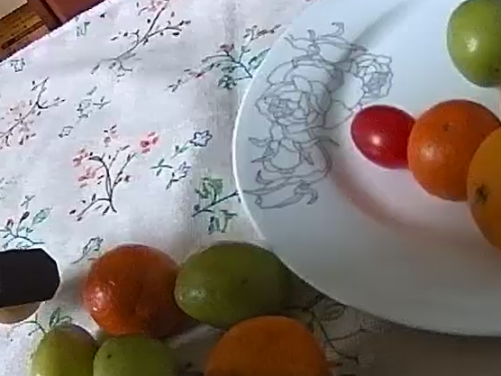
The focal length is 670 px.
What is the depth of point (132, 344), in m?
0.19
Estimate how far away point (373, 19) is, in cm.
26.6
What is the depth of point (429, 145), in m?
0.18
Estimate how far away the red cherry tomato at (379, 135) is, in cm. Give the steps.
True span ~ 1.9 cm
Edges: (375, 164), (385, 106)
Span in pixels = sqrt((385 - 375)**2 + (164 - 106)**2) = 59 px
Depth = focal length * true span / span in pixels = 670 * 1.9 / 59 = 21.6 cm
